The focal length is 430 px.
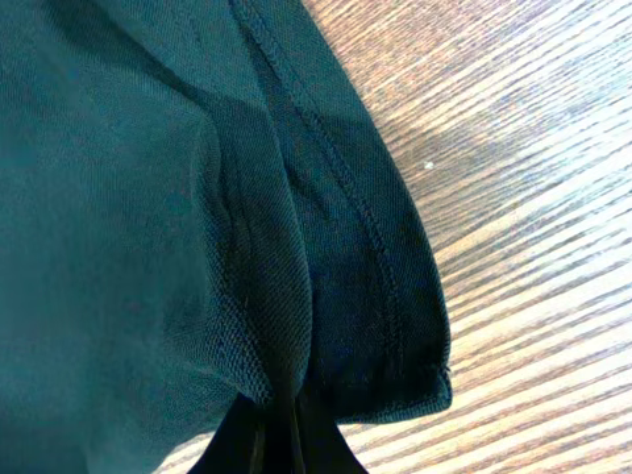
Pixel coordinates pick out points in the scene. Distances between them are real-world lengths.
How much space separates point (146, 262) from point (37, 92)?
71mm

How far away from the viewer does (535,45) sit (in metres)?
0.127

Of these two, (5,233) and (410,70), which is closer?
(410,70)

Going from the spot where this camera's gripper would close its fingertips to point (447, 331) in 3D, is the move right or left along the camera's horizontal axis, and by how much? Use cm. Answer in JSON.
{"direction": "right", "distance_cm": 5.1}

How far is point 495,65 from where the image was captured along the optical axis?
130 millimetres

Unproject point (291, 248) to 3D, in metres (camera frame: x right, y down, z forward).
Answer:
(-0.008, 0.004, 0.140)

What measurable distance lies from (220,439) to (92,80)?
0.129 meters

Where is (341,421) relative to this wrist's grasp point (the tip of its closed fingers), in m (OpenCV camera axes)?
(0.016, 0.032, 0.060)

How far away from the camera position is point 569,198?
5.38 inches

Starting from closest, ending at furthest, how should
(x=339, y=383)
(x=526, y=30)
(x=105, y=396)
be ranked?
(x=526, y=30) < (x=339, y=383) < (x=105, y=396)

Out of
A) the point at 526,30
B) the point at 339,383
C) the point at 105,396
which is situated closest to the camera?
the point at 526,30

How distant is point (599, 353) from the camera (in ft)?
0.486

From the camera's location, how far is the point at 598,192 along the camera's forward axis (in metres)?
0.135

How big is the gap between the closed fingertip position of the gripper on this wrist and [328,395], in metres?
0.062

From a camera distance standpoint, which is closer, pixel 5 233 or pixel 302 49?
pixel 302 49

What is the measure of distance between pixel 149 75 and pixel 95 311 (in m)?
0.096

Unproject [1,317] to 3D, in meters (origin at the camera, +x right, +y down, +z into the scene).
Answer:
(-0.137, 0.035, 0.176)

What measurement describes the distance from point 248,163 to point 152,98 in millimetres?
39

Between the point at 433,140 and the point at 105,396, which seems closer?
the point at 433,140

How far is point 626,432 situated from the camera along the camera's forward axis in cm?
15.4

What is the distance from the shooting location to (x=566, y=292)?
0.474 ft

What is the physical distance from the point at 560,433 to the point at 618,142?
0.102 m

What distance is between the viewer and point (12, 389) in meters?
0.185

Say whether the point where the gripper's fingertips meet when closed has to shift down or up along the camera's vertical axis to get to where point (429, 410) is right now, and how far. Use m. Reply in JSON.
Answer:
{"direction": "down", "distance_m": 0.026}

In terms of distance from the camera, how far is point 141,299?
0.530 ft

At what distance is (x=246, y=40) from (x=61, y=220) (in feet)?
0.326

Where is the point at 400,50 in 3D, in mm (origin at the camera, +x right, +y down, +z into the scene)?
(26, -57, 132)
